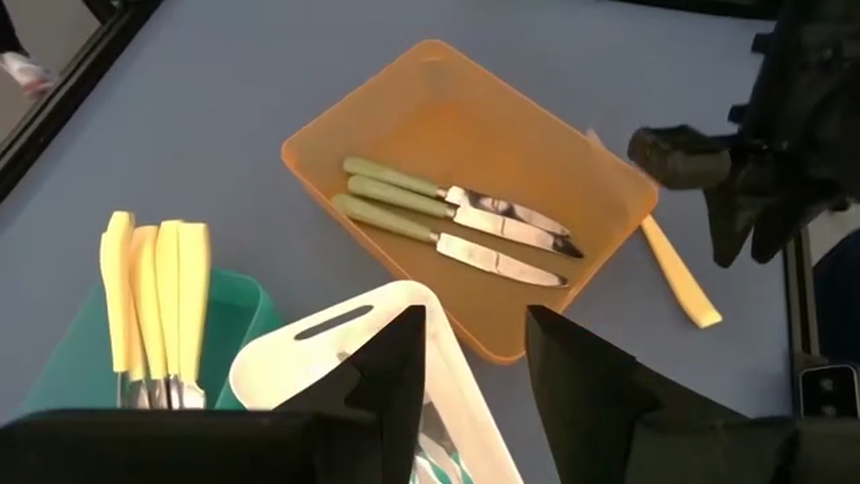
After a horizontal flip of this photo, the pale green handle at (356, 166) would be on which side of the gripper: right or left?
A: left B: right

B: right

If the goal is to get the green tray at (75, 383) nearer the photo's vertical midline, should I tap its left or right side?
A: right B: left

B: left

